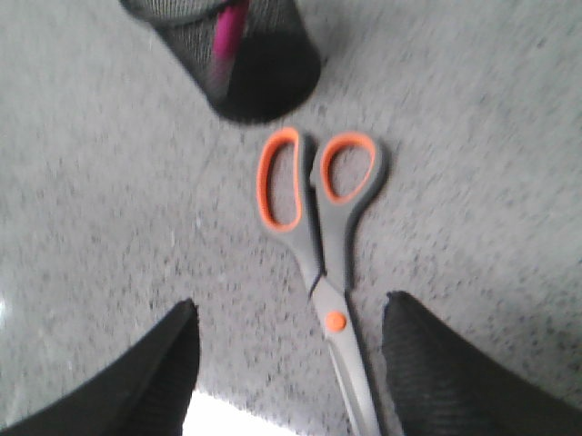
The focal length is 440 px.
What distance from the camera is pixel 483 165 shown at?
23.2 centimetres

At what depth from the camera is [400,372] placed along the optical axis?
0.344ft

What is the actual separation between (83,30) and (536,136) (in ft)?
1.182

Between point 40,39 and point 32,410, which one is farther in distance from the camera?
point 40,39

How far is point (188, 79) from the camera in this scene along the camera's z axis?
12.73 inches

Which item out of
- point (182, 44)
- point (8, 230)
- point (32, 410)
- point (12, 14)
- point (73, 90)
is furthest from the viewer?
point (12, 14)

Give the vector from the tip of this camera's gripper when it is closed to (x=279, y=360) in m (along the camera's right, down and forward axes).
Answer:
(-0.008, 0.043, 0.104)

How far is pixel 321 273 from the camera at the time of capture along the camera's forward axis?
8.86 inches

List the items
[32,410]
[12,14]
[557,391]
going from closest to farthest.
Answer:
[557,391] < [32,410] < [12,14]

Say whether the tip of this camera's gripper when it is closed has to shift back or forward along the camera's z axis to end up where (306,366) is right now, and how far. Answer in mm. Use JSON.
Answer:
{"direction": "forward", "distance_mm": 99}

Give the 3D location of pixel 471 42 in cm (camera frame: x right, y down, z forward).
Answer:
(10.5, -9.8, 26.5)

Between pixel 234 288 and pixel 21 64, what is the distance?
0.301 metres

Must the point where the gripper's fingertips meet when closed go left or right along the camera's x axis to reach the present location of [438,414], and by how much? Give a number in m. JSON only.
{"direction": "right", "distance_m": 0.026}

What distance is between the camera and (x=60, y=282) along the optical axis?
0.280m

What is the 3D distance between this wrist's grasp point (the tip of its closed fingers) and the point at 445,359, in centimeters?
4.5

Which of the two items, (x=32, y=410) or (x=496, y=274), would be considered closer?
(x=496, y=274)

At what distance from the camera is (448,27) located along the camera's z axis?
0.275m

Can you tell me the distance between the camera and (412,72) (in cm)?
26.9

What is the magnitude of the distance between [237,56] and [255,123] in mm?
58

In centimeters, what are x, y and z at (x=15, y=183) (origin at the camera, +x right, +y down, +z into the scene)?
(-20.5, -1.8, 32.9)

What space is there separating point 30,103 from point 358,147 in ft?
0.905

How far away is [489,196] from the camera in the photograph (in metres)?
0.224

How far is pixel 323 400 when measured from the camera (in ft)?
0.684

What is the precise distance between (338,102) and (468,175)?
9.1 centimetres

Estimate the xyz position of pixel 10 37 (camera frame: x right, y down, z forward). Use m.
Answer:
(-0.261, -0.157, 0.412)

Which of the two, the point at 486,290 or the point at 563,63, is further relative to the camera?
the point at 563,63

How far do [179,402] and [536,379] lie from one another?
0.158 metres
